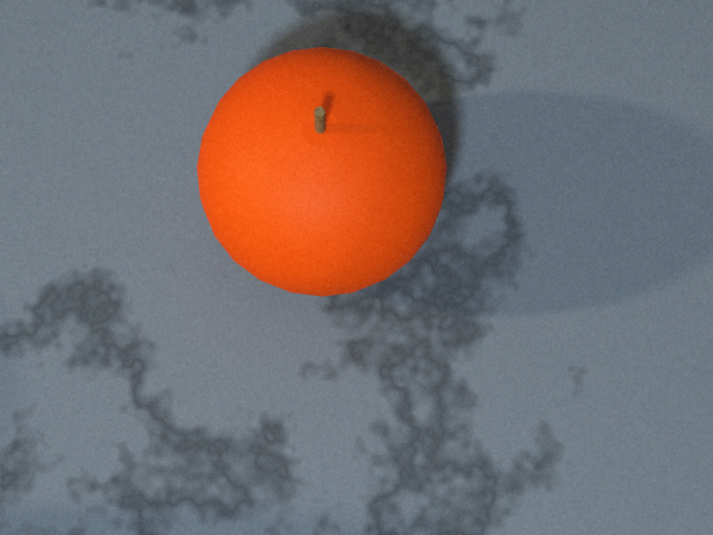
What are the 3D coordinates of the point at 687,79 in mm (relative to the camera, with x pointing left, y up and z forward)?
(-95, 54, 391)

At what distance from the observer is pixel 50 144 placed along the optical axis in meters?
0.384

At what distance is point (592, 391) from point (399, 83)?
0.098 metres

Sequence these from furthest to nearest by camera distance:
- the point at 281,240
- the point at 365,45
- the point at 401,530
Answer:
the point at 365,45 → the point at 401,530 → the point at 281,240

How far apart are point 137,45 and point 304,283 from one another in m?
0.101

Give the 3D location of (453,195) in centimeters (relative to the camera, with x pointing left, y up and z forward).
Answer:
(-2.7, 2.0, 38.1)

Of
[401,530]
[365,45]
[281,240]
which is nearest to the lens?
[281,240]

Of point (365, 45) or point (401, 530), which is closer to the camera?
point (401, 530)

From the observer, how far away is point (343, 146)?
0.322 m

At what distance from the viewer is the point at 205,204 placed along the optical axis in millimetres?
342

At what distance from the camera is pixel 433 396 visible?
1.195 ft

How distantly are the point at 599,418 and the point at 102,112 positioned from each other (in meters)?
0.162

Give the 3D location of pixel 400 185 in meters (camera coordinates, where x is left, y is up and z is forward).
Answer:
(-0.011, 0.020, 0.327)

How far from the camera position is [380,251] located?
1.088 ft

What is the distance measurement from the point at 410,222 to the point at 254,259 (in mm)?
39

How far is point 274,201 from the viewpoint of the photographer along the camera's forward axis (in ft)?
1.060

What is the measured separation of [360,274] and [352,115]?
0.039m

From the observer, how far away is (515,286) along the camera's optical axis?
0.373m

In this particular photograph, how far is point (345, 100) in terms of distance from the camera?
0.326 m

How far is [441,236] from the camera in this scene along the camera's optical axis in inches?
14.85

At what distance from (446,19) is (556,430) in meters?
0.123

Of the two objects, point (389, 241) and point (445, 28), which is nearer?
point (389, 241)

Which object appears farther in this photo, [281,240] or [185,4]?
[185,4]
